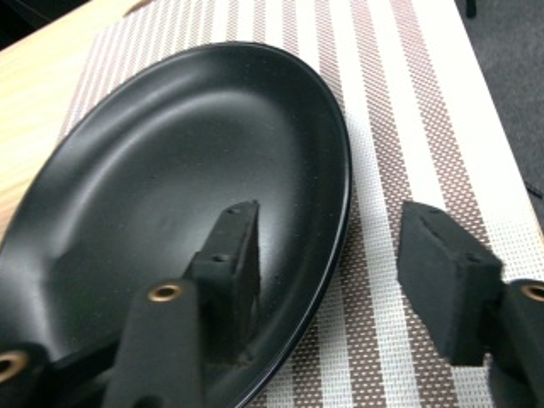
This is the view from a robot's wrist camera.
Q: is the placemat at pixel x=412, y=102 closer than 3 inches to the camera
A. No
B. Yes
A: A
Q: Is point x=288, y=232 nearer to the point the photo was taken from than point x=26, y=89?
A. Yes
B. No
A: A
Q: How far back from the lens is point x=191, y=242?
A. 13.0 inches
B. 7.5 inches
C. 22.4 inches
A: B
Q: Give me the range from the camera to point x=135, y=194.
A. 16.6 inches
B. 31.1 inches
C. 4.7 inches
D. 8.9 inches
A: D
Q: Which sits further from the lens, point x=126, y=58 or point x=313, y=216?
A. point x=313, y=216
B. point x=126, y=58
A: B
Q: Estimate how far from the lens point x=376, y=300 is.
A. 3.1 inches
B. 5.4 inches
A: B
